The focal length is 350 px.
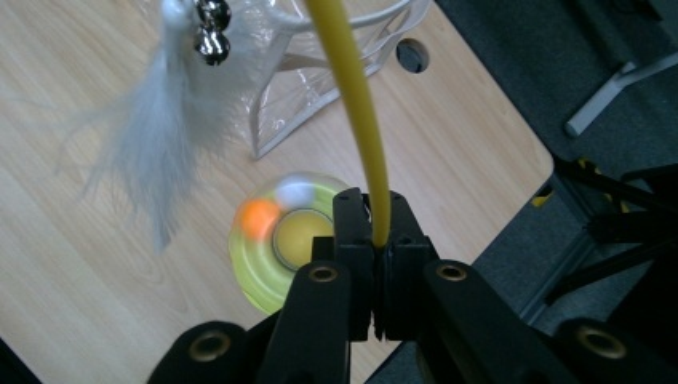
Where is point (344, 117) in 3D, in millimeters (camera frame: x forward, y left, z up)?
(414, -7, 88)

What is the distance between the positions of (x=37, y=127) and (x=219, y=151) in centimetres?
16.4

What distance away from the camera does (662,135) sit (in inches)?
61.64

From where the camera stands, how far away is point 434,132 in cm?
44.8

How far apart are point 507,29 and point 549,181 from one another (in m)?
0.64

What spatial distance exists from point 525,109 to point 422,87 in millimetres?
1131

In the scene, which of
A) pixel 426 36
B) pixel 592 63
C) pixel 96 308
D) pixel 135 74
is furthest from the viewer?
pixel 592 63

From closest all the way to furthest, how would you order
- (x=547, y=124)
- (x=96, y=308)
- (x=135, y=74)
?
1. (x=96, y=308)
2. (x=135, y=74)
3. (x=547, y=124)

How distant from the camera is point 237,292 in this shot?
35.1 centimetres

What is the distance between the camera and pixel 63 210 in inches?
12.55

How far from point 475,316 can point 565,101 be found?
66.98 inches

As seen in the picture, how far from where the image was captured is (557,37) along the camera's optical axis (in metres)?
1.48

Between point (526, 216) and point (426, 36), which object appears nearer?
point (426, 36)

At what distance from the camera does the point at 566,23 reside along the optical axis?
4.935ft

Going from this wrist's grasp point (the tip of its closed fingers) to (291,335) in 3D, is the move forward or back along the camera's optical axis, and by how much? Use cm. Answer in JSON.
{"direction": "back", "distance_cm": 5.6}

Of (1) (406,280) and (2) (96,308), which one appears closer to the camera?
(1) (406,280)

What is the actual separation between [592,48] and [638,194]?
74.9cm

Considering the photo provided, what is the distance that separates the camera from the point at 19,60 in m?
0.33

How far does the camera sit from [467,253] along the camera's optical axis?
0.43 m

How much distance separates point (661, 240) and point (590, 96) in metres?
0.69

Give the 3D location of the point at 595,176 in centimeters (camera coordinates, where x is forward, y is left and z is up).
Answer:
(125.0, -93.2, 5.4)

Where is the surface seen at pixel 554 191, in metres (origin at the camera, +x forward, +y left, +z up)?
(1.368, -0.853, 0.002)

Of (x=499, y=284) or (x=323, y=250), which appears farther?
(x=499, y=284)

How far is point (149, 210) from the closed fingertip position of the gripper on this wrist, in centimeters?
29.8

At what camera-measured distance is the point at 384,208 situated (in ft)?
0.26

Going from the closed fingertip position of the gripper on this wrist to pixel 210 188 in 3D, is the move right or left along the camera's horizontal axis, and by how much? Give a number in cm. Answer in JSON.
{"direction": "left", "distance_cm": 14.1}

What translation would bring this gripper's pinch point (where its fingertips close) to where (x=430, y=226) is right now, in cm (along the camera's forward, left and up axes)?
(31.3, -10.4, -3.6)
